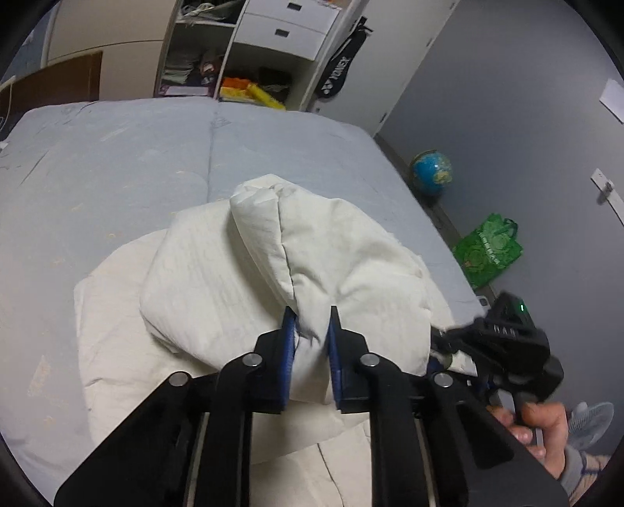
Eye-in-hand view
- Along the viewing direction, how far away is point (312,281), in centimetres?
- 12.2 cm
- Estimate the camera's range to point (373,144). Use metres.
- 0.858 m
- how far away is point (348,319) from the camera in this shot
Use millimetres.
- 129 mm
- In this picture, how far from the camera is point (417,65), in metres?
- 1.505 m
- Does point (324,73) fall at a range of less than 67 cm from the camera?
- no
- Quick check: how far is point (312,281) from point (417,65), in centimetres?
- 242.9 cm
